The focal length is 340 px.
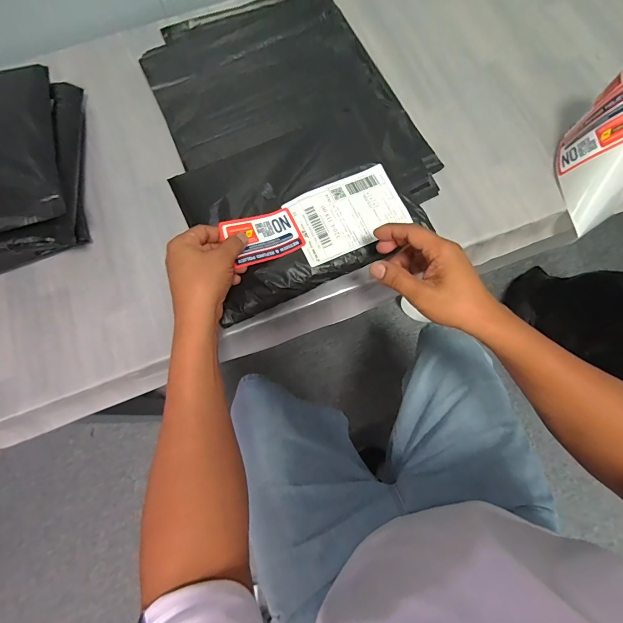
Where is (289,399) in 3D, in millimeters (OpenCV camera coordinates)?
(-38, 154, 594)

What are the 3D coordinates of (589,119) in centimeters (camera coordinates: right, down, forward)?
(36.9, -25.5, 45.4)

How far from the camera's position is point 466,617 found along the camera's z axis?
24.9 centimetres

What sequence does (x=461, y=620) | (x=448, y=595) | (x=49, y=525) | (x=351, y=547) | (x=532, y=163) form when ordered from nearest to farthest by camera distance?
(x=461, y=620) → (x=448, y=595) → (x=351, y=547) → (x=532, y=163) → (x=49, y=525)

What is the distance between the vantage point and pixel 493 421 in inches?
20.63

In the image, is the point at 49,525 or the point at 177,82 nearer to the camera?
the point at 177,82

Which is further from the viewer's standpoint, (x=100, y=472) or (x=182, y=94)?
(x=100, y=472)

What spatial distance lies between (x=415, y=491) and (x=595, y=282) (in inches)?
25.78

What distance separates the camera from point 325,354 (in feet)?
3.597

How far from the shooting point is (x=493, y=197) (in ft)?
1.614

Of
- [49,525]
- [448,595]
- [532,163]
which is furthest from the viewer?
[49,525]

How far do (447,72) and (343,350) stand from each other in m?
0.739

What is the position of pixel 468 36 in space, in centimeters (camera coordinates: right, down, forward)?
(26.7, -46.9, 58.1)

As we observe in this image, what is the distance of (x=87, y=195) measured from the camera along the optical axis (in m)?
0.508

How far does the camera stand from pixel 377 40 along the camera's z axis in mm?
578

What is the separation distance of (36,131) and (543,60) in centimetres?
76.1

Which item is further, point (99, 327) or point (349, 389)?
point (349, 389)

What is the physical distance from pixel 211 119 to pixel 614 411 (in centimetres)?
63.2

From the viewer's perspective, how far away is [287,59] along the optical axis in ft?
1.870

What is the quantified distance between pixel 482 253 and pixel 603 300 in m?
0.474

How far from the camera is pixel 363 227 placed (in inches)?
17.38

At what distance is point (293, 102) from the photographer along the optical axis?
0.541 m

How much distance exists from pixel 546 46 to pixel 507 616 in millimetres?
766
